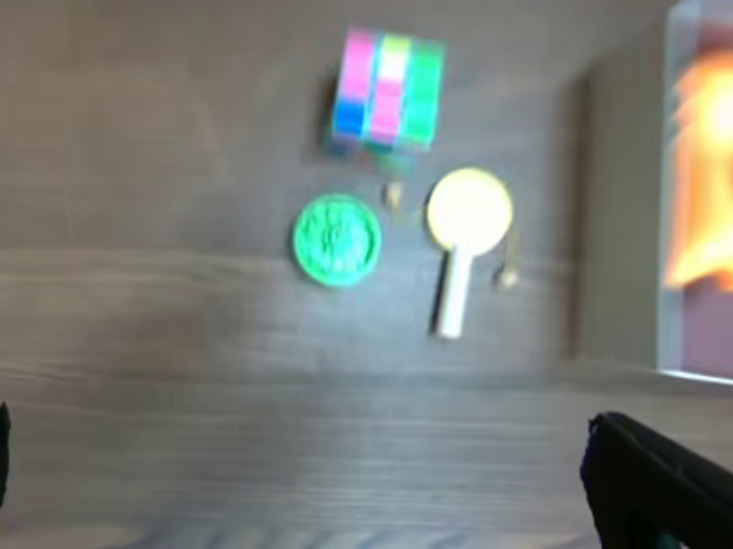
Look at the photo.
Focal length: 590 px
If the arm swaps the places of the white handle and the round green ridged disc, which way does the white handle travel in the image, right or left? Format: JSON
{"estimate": "left"}

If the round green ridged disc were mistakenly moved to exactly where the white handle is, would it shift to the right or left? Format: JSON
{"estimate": "right"}

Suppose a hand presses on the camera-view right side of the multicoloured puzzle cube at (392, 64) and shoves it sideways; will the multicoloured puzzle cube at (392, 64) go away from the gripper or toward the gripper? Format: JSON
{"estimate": "toward the gripper"}

